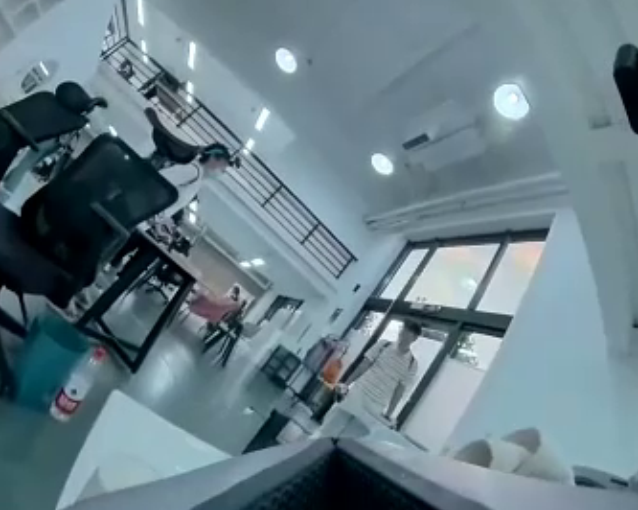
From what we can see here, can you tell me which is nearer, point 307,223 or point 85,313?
point 85,313

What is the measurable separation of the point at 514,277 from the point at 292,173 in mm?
5315

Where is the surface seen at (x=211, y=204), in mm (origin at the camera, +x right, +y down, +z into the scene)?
(-2370, -1159, 6302)

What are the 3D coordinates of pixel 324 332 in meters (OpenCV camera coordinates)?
(0.117, 1.646, 5.990)

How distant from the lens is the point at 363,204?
7497 mm

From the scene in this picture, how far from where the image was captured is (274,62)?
5844 mm

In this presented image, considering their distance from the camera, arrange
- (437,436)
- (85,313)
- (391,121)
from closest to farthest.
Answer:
(85,313) → (437,436) → (391,121)

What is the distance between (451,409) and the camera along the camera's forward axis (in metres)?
3.269

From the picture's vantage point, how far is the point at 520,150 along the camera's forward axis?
4.323 m

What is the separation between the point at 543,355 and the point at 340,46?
19.808 ft

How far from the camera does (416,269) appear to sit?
592.0cm

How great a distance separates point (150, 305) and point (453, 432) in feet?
14.724

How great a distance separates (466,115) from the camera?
15.097ft

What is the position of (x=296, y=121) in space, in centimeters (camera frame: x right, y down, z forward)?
(-55.4, -319.8, 677.8)

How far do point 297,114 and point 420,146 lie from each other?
10.184 ft

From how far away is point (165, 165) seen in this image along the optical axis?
147.4 centimetres

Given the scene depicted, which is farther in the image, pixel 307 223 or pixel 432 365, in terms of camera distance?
pixel 307 223

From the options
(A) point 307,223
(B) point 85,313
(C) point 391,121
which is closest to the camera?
(B) point 85,313

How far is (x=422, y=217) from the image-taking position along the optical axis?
6289 millimetres

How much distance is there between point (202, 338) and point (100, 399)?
3.569 meters

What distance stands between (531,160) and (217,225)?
639.0 cm

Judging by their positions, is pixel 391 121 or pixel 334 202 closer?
pixel 391 121

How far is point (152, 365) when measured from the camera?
6.972ft
